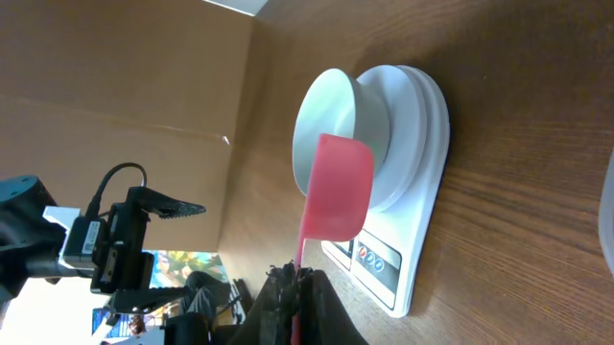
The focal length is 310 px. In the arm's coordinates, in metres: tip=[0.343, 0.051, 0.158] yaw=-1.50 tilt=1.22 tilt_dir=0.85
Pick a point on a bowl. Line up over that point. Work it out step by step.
Bowl: pixel (331, 115)
Where the gripper would land: (583, 279)
Gap right in the image ≈ -0.169 m
Gap up in the image ≈ 0.165 m
Image right, in the arm's axes = (cos(yaw), sin(yaw)) = (cos(-1.50), sin(-1.50)) = (0.071, -0.997)
Image up, in the arm's axes = (-sin(yaw), cos(yaw)) = (0.997, 0.071)
Move = gap right × image right + gap up × image up = -0.169 × (0.071, -0.997) + 0.165 × (0.997, 0.071) = (0.153, 0.180) m
New position = tip + move = (0.343, 0.051) + (0.153, 0.180) = (0.496, 0.231) m
Length of the move = √(0.153² + 0.180²) = 0.236 m
Lined up before the move (within 0.02 m)? 0.236 ≥ 0.02, so no
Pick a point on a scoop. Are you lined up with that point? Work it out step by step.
Scoop: pixel (335, 186)
Where the gripper would land: (583, 279)
Gap right in the image ≈ -0.003 m
Gap up in the image ≈ 0.033 m
Image right, in the arm's axes = (cos(yaw), sin(yaw)) = (cos(-1.50), sin(-1.50)) = (0.071, -0.997)
Image up, in the arm's axes = (-sin(yaw), cos(yaw)) = (0.997, 0.071)
Move = gap right × image right + gap up × image up = -0.003 × (0.071, -0.997) + 0.033 × (0.997, 0.071) = (0.033, 0.005) m
New position = tip + move = (0.343, 0.051) + (0.033, 0.005) = (0.376, 0.056) m
Length of the move = √(0.033² + 0.005²) = 0.033 m
Lined up (within 0.02 m)? 0.033 ≥ 0.02, so no
